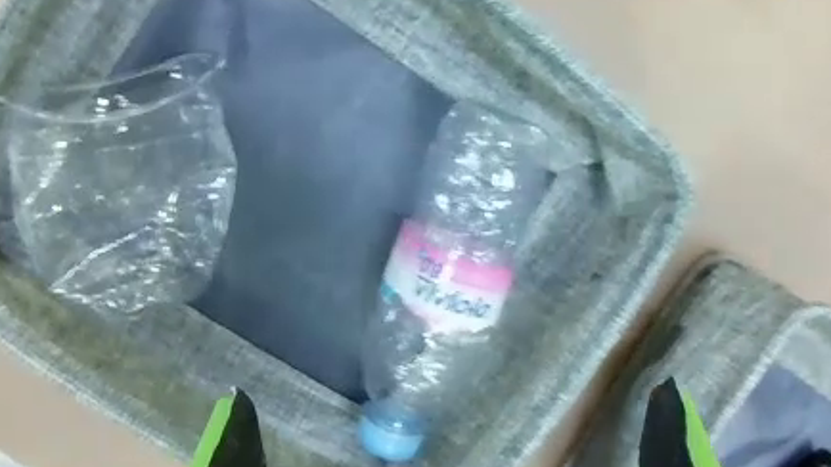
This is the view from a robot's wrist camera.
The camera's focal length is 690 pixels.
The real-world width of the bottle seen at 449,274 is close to 0.05 m.
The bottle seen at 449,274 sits 0.29 m from the camera.
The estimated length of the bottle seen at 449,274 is 0.17 m.
